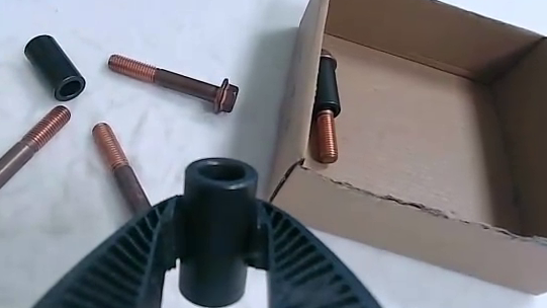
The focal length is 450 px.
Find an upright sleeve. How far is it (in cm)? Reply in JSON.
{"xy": [218, 247], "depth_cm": 12.1}
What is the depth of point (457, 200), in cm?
26.3
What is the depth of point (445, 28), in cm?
29.6
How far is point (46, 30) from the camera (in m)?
0.267
